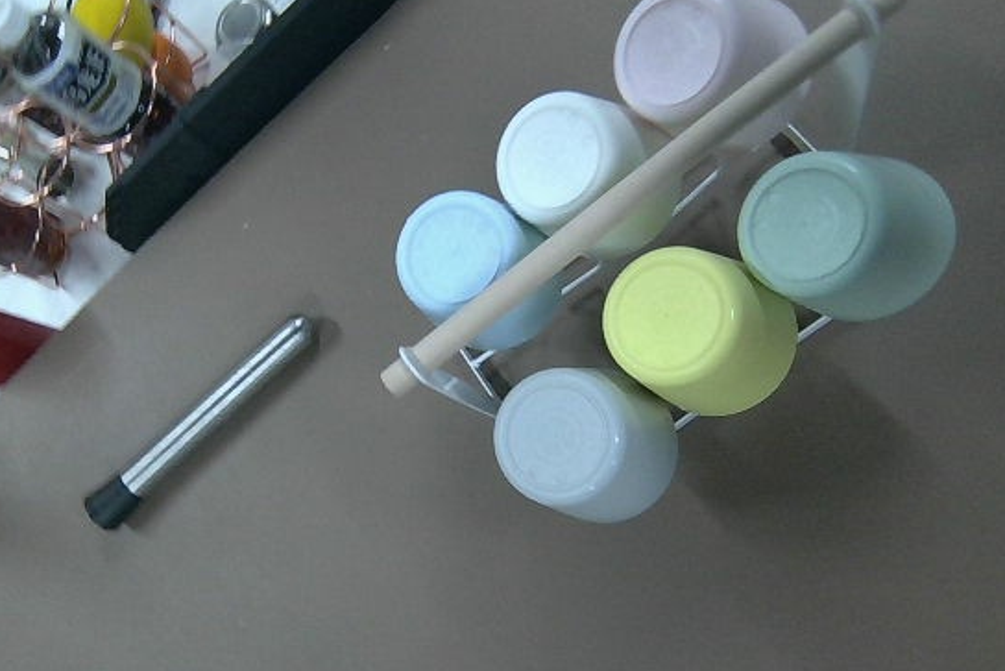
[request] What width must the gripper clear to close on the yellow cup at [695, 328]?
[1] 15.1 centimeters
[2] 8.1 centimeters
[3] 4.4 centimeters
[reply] 2
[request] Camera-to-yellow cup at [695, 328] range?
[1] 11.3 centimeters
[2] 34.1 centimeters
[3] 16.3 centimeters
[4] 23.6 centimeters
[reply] 2
